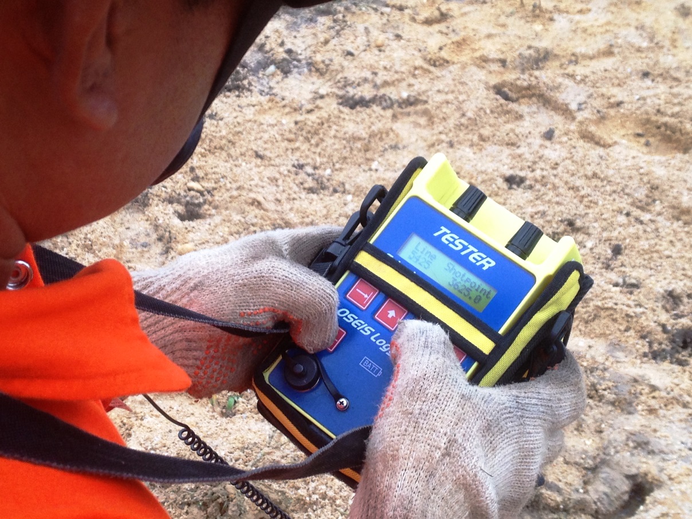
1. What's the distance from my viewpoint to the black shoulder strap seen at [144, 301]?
Approx. 58.6 cm
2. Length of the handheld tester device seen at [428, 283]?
Approx. 24.6 cm
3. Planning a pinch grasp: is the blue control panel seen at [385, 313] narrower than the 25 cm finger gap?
Yes
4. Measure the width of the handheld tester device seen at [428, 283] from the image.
Approx. 15.2 cm
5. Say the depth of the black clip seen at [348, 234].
Approx. 69.8 cm
